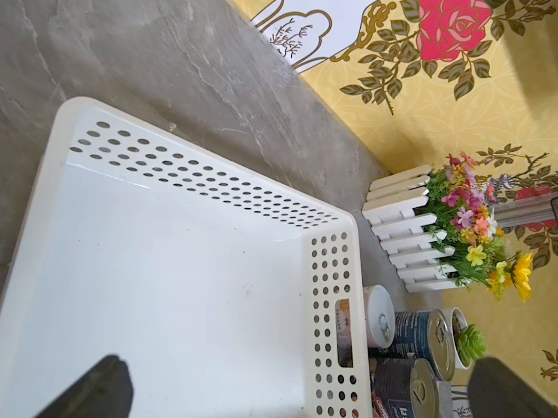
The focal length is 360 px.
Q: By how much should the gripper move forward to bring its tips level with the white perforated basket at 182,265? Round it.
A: ~8 inches
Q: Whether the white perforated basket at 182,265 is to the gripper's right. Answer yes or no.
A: no
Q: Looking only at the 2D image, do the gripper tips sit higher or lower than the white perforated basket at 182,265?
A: lower
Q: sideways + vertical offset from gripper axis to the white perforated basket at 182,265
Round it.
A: left by 4 inches, then down by 5 inches
